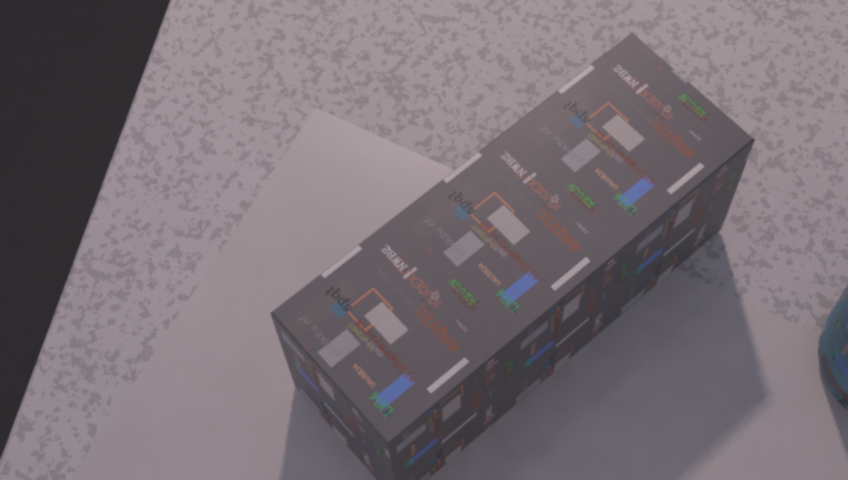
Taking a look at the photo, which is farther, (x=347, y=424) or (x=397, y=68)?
(x=397, y=68)

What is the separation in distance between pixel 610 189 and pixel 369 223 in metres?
0.132

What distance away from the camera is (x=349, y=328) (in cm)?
50.4

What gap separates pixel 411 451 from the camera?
511 millimetres

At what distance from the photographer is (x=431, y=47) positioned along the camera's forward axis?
0.658 m

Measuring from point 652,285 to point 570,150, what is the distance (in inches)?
3.54

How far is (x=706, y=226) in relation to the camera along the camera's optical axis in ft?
1.912

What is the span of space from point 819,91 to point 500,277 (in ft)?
0.727

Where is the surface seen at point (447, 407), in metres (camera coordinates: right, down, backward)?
(0.009, 0.063, -0.502)

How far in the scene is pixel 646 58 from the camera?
1.815 ft

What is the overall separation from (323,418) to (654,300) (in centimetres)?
15.4

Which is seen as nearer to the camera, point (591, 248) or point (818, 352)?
point (591, 248)

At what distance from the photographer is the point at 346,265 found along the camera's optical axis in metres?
0.516

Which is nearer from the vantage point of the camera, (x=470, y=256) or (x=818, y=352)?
(x=470, y=256)

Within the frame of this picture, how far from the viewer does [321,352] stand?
1.641 feet

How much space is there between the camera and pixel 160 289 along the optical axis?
60.5 centimetres

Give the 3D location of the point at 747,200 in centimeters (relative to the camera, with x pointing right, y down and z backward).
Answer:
(14.8, -1.8, -61.5)
